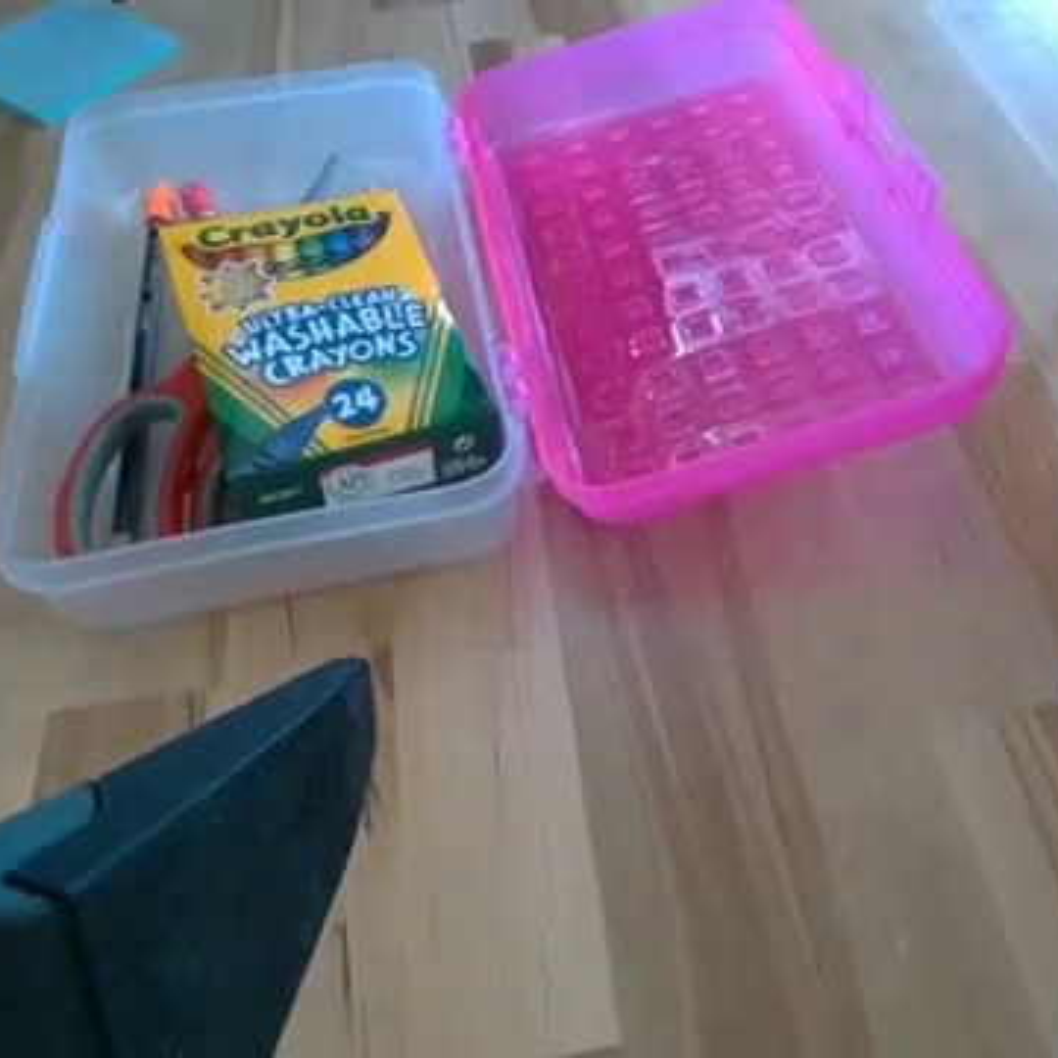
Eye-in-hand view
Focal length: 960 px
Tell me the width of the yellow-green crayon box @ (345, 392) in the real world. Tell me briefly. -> roughly 6.8 centimetres
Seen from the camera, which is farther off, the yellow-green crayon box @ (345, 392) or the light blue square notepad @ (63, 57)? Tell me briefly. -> The light blue square notepad lies farther out.
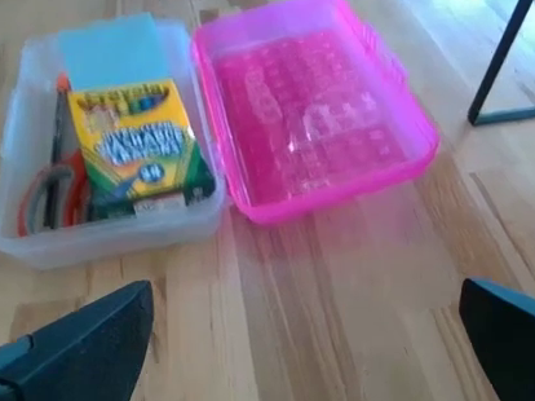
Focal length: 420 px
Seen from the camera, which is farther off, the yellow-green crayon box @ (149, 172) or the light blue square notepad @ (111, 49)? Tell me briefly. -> The light blue square notepad lies farther out.
